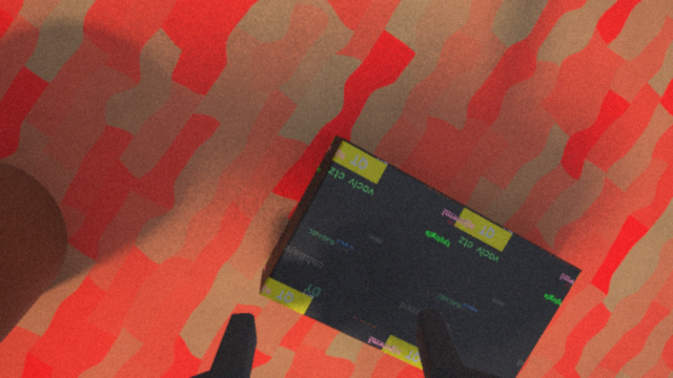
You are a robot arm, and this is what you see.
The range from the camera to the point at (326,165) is 0.17 metres.
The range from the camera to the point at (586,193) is 0.21 metres.
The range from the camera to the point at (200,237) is 0.19 metres.
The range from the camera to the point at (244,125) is 0.18 metres.
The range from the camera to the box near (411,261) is 0.17 metres.
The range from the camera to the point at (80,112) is 0.17 metres.
